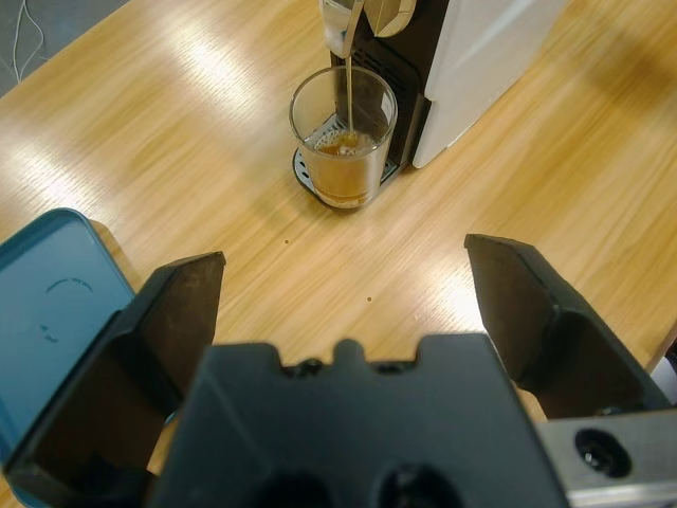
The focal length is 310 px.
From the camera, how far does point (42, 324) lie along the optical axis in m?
0.286

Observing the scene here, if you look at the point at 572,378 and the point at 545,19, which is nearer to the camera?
the point at 572,378

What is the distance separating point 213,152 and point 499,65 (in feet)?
0.903

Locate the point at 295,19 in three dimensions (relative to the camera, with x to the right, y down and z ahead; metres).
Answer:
(-0.058, -0.295, 0.361)

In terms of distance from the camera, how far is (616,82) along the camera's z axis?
336 mm

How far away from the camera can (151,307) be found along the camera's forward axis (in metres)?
0.078

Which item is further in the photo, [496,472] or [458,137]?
[458,137]

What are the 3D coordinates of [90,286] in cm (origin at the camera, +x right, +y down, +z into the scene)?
(-24.0, 1.1, 29.3)

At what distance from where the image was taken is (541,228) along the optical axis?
300mm

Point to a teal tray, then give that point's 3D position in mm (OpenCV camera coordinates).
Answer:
(48, 307), at (-279, 31, 289)

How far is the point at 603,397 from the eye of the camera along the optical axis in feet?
0.216

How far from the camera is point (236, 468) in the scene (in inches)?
1.61

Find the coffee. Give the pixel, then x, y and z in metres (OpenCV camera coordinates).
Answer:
(341, 159), at (-0.003, -0.081, 0.219)

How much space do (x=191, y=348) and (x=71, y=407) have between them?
0.036 m

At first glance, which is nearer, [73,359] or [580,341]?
[580,341]

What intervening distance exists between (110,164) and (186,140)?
3.23 inches

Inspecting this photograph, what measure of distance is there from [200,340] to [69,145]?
375 mm

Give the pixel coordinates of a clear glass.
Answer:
(343,135)

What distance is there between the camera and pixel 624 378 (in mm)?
61

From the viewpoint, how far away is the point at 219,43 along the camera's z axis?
0.355 meters
